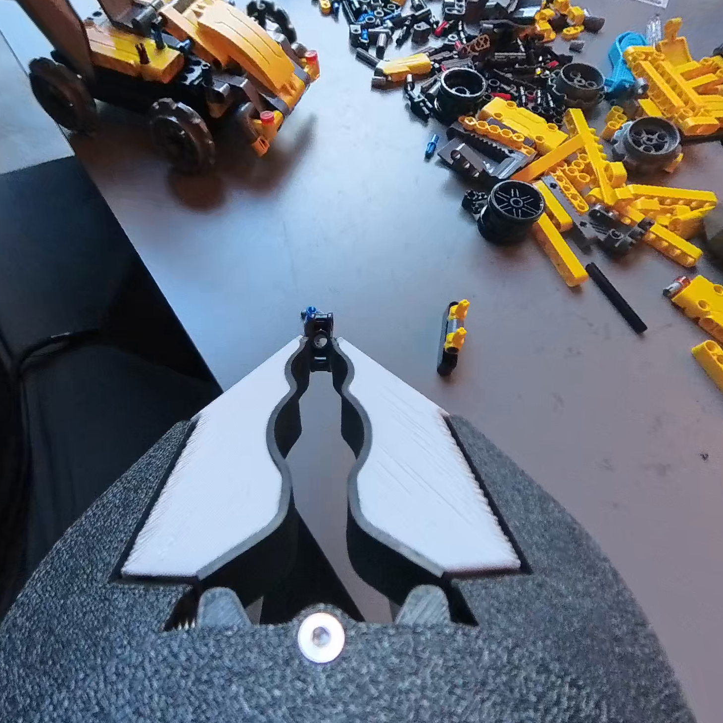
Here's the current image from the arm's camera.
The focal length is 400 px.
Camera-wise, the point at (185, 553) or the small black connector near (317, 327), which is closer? the point at (185, 553)
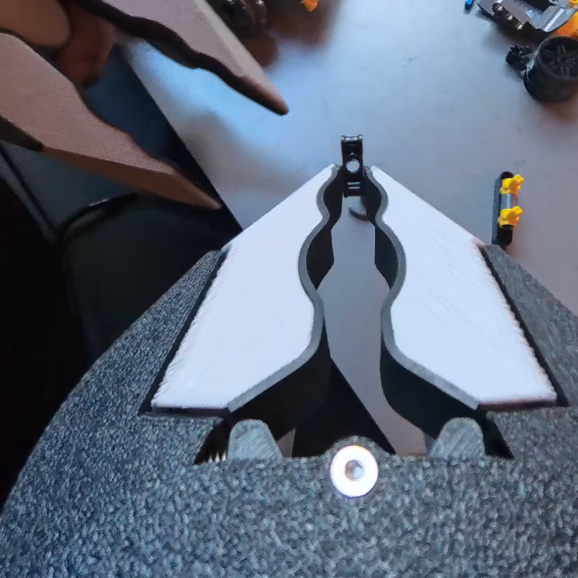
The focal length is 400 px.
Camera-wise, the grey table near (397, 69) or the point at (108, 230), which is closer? the grey table near (397, 69)
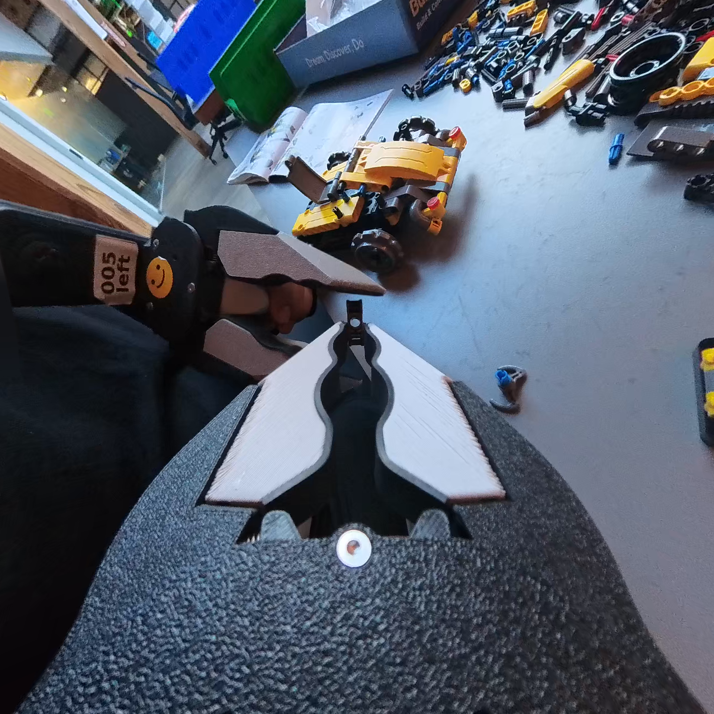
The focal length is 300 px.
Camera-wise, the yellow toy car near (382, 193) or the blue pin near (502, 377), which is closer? the blue pin
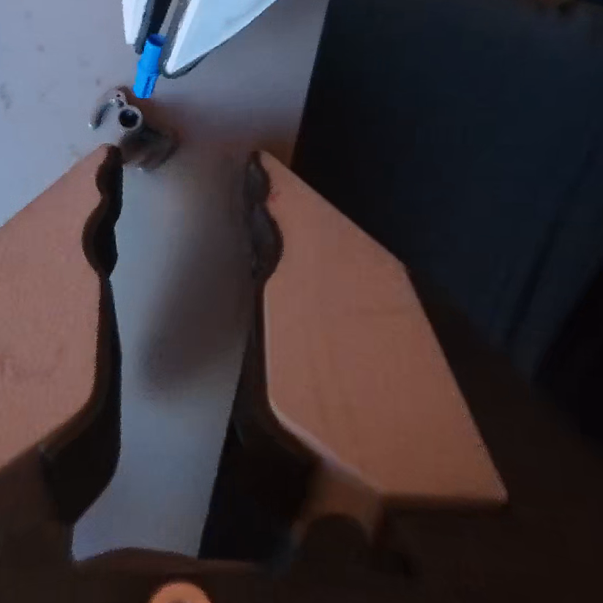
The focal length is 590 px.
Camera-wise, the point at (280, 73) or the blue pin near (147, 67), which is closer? the blue pin near (147, 67)
